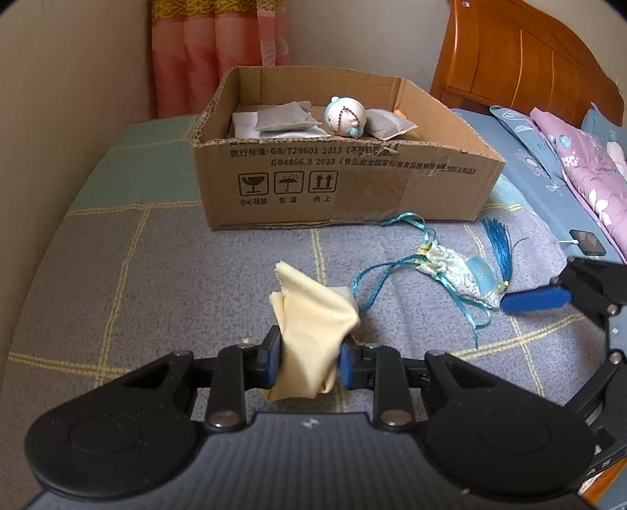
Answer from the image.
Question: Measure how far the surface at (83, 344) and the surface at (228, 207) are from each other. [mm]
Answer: 146 millimeters.

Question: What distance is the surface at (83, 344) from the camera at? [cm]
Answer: 14.8 centimeters.

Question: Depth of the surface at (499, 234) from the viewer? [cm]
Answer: 25.2 centimeters.

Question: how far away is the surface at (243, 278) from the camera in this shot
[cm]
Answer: 19.6 centimeters.

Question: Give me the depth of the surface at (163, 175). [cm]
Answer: 26.6 centimeters.

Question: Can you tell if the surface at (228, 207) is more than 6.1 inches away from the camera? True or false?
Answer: True.

